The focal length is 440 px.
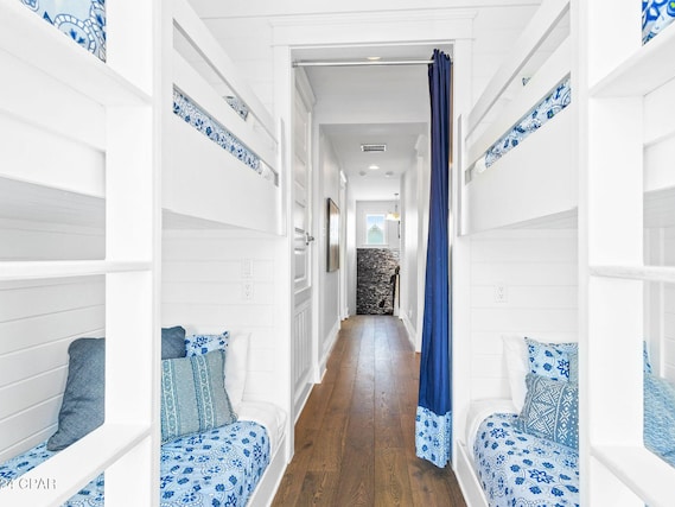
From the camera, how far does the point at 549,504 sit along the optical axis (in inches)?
51.1

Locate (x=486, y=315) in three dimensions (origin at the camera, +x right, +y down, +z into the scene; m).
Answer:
(0.81, 0.33, 2.35)

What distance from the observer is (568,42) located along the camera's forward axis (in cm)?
103

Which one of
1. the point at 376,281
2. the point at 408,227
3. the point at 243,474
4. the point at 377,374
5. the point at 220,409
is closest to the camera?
the point at 243,474

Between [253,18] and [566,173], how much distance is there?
79.4 inches

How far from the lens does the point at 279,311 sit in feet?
8.04

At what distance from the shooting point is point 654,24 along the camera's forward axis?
847mm

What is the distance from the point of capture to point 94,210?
1.37m

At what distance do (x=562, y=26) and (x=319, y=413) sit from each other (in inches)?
113

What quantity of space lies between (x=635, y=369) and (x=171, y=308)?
2.22 metres

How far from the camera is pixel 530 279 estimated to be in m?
2.34

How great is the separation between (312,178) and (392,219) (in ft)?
17.8

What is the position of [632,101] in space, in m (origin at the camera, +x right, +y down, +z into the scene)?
(0.60, -0.31, 0.88)

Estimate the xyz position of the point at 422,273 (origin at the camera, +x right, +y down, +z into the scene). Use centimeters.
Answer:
(96, 23, 493)

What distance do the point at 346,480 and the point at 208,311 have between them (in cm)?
116

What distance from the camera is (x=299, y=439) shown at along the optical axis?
9.17ft

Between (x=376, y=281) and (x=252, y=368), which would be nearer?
(x=252, y=368)

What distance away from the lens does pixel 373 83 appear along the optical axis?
379cm

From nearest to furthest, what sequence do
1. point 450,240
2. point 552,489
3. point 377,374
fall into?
point 552,489
point 450,240
point 377,374

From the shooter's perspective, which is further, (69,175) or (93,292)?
(93,292)

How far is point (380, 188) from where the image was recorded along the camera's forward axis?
8.45m

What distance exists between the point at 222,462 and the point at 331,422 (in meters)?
1.56

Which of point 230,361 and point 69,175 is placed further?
point 230,361
